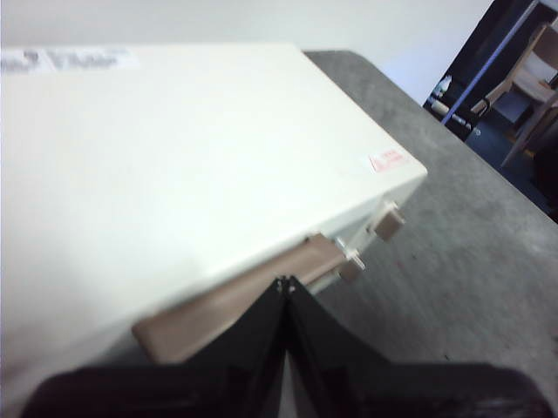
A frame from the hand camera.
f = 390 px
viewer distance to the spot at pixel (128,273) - 7.5 inches
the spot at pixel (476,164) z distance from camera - 33.8 inches
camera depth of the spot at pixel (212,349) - 3.3 inches
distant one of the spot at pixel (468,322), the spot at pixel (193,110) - The spot at pixel (468,322)
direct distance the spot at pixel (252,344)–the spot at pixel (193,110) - 9.3 inches
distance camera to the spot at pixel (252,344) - 3.4 inches
